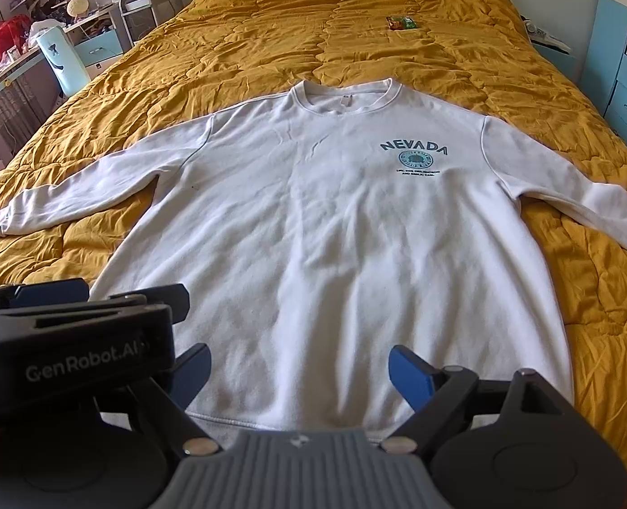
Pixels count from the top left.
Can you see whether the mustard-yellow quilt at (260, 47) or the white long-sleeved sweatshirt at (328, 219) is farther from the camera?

the mustard-yellow quilt

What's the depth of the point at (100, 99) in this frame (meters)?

0.733m

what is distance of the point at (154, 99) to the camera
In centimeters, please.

64.6cm

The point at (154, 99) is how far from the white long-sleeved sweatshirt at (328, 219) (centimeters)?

56.5cm

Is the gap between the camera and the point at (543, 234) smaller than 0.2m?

nope

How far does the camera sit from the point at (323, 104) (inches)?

21.6in

